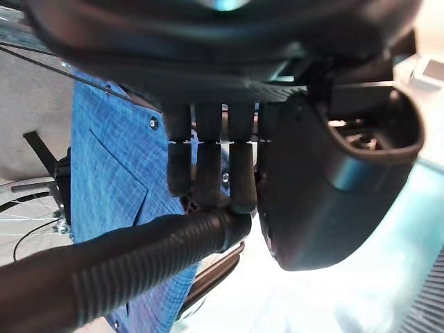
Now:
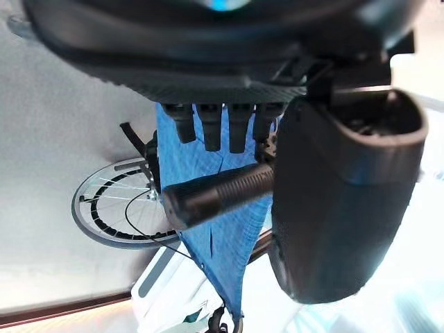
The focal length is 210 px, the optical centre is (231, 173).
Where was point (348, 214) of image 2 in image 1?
on the gripper
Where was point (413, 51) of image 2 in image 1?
on the gripper
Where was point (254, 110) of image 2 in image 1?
on the gripper
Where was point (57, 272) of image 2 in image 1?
hidden
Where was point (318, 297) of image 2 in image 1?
on the gripper
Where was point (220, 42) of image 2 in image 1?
on the gripper
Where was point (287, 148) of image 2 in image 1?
on the gripper
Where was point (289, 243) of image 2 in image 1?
on the gripper
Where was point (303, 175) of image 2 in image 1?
on the gripper
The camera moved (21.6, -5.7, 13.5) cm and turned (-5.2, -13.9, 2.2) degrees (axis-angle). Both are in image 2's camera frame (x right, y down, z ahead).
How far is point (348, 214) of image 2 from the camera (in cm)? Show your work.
Same point in image 1: it moves with the camera, so can't triangulate
Depth ≈ 5.4 cm
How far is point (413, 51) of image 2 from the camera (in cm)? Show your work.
Same point in image 1: it moves with the camera, so can't triangulate
Depth ≈ 5.4 cm
